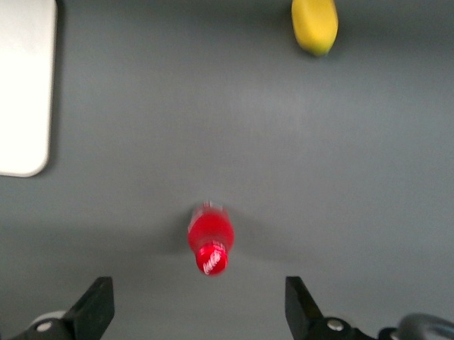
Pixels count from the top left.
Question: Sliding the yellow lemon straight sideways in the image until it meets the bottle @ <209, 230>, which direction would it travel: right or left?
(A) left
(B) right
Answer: (A)

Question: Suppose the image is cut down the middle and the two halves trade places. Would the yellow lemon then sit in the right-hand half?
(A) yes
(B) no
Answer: (B)

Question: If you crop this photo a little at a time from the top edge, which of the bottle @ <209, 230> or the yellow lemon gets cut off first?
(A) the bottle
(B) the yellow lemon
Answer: (B)

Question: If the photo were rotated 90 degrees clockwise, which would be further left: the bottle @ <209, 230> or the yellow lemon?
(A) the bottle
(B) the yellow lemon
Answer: (A)

